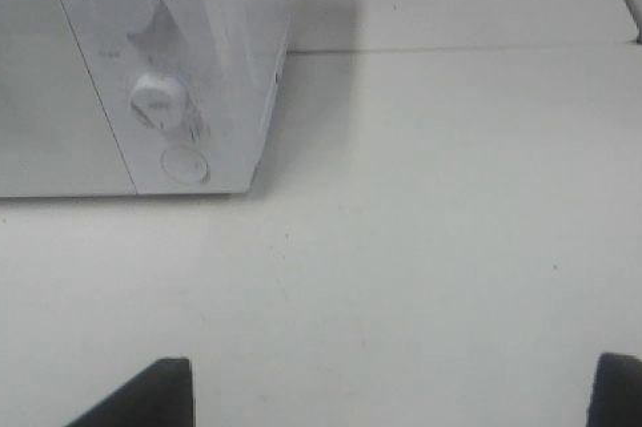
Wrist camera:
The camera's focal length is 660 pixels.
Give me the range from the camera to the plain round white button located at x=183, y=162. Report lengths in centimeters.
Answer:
roughly 52.1 cm
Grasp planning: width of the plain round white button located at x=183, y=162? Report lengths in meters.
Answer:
roughly 0.036 m
